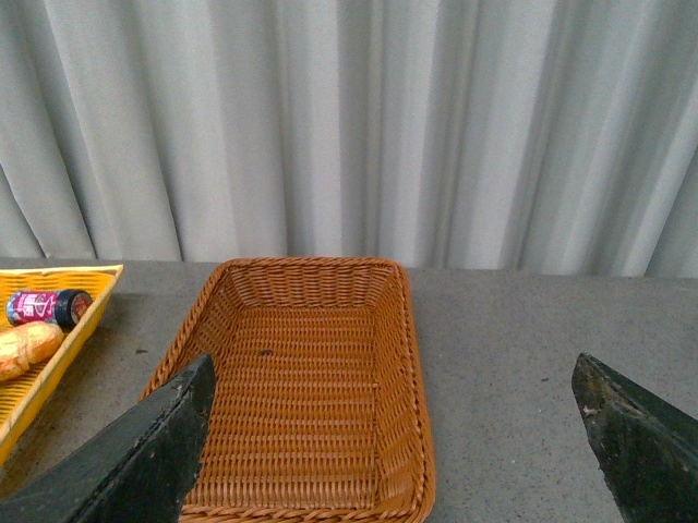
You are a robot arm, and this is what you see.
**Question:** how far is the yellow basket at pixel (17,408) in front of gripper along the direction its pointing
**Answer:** 195 mm

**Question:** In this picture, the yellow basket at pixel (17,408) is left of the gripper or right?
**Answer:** left

